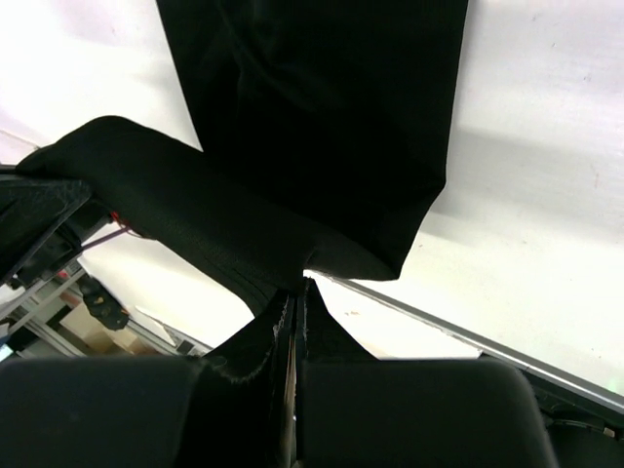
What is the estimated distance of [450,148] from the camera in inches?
8.09

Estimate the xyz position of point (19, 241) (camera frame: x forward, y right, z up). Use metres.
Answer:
(0.211, -0.163, -0.002)

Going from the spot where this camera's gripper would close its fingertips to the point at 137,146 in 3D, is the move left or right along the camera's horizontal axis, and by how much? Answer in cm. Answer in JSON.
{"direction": "left", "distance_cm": 9.1}

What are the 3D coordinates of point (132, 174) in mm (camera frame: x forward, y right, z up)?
(201, -95, 33)

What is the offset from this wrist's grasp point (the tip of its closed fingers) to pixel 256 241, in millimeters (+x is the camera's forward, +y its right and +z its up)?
(13, -19, 17)

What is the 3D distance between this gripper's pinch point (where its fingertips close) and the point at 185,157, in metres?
0.11

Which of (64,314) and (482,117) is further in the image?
(64,314)

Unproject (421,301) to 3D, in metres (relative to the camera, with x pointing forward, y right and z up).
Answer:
(0.318, 0.089, -0.053)

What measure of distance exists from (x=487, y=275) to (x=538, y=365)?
10.6cm

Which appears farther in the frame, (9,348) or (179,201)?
(9,348)

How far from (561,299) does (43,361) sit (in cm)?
27.6

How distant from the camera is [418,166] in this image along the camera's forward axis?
8.59 inches

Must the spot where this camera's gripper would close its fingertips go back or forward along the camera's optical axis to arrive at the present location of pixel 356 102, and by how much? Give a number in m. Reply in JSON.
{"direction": "forward", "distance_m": 0.059}

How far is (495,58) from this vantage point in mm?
164

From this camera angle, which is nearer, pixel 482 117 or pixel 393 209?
pixel 482 117

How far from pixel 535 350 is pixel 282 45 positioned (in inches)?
10.91

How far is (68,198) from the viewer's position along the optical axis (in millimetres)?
222

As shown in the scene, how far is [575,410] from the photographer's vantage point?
0.30 m

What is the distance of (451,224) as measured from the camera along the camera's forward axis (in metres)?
0.24

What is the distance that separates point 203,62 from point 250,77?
0.137 ft

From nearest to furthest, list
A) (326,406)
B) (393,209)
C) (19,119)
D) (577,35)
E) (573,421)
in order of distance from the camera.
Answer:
1. (326,406)
2. (577,35)
3. (393,209)
4. (573,421)
5. (19,119)

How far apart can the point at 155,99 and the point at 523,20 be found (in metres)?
0.26

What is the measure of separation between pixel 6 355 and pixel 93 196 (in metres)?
2.47

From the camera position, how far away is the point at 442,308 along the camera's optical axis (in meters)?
0.31

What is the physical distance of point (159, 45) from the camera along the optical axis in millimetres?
256

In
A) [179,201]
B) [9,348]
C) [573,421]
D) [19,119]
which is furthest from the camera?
[9,348]

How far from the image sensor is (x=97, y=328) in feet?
7.25
